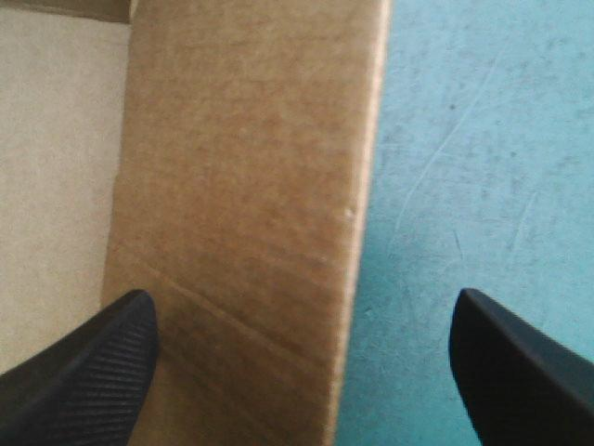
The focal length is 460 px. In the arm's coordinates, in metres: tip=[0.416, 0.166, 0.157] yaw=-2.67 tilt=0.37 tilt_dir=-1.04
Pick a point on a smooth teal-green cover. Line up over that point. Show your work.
Smooth teal-green cover: pixel (481, 204)
Going straight down, the gripper lands at: (301, 322)
Offset right in the image ≈ 0.074 m
Offset up in the image ≈ 0.033 m
Image right, in the arm's axes = (cos(yaw), sin(yaw)) = (cos(-2.67), sin(-2.67)) = (-0.891, -0.454)
Image up, in the arm's axes = (-sin(yaw), cos(yaw)) = (0.454, -0.891)
Move = offset right × image right + offset up × image up = 0.074 × (-0.891, -0.454) + 0.033 × (0.454, -0.891) = (-0.051, -0.063) m
New position = tip + move = (0.416, 0.166) + (-0.051, -0.063) = (0.365, 0.103) m
Distance to move = √((-0.051)² + (-0.063)²) = 0.081 m
Already lined up (within 0.02 m)? 0.081 ≥ 0.02, so no
